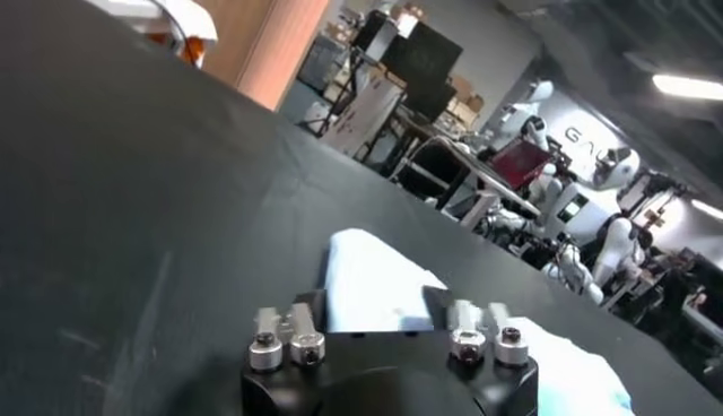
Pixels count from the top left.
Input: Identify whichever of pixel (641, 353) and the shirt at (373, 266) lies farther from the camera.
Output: pixel (641, 353)
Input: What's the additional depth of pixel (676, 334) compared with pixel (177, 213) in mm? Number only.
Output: 2346
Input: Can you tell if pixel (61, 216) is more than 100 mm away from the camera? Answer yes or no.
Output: Yes
